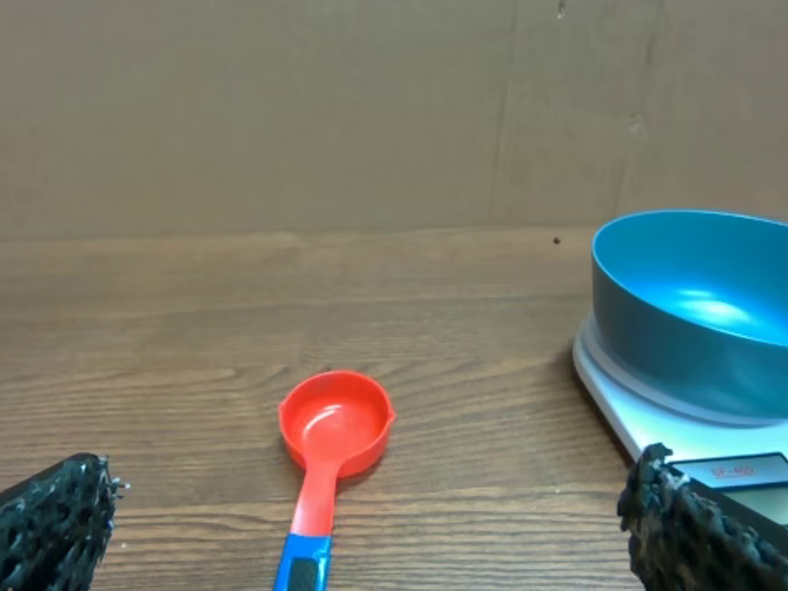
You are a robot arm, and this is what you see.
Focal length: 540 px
Q: I want a half-size crop that includes the light blue bowl at pixel (x=750, y=311). Which half do I discard, left or right?
A: left
Q: If I poke the light blue bowl at pixel (x=750, y=311) on its right side, will it slide toward the centre of the photo?
A: yes
